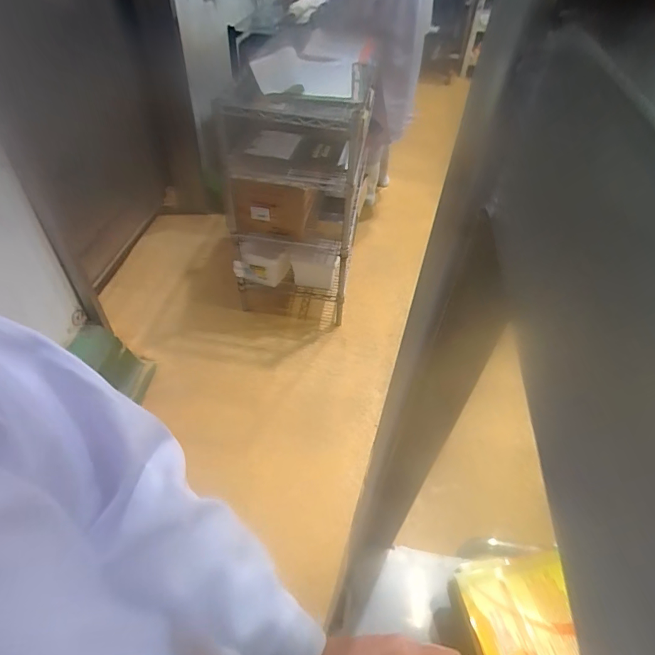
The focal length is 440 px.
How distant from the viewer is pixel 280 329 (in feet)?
6.367

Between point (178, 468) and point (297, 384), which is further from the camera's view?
point (297, 384)

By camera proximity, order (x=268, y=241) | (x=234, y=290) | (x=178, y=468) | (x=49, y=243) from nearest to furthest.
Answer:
(x=178, y=468) → (x=49, y=243) → (x=268, y=241) → (x=234, y=290)

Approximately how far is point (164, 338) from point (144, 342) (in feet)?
0.691

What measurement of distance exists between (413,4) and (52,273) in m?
1.913

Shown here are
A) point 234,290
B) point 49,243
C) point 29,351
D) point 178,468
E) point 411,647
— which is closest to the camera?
point 29,351

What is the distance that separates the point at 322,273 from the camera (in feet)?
5.935

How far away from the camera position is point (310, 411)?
65.71 inches

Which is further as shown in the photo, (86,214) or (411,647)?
(86,214)

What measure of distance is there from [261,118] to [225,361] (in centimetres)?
94.9

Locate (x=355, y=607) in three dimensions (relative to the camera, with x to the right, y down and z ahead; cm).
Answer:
(2.9, 28.7, 44.7)

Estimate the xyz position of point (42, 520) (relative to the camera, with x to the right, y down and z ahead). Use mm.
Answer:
(-147, 100, 225)

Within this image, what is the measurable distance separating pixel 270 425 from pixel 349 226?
0.810 meters

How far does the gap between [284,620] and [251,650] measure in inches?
1.25

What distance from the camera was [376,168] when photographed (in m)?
2.448

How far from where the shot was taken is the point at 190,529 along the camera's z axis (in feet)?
1.221

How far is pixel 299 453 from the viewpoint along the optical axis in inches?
60.13

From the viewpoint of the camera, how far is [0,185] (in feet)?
3.749

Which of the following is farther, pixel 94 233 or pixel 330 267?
pixel 330 267

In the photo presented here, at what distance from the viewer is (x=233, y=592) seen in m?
0.350

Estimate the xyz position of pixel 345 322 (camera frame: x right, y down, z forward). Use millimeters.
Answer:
(87, -26, 2124)

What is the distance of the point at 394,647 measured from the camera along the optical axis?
33.8cm

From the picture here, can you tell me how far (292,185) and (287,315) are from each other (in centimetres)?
65.0
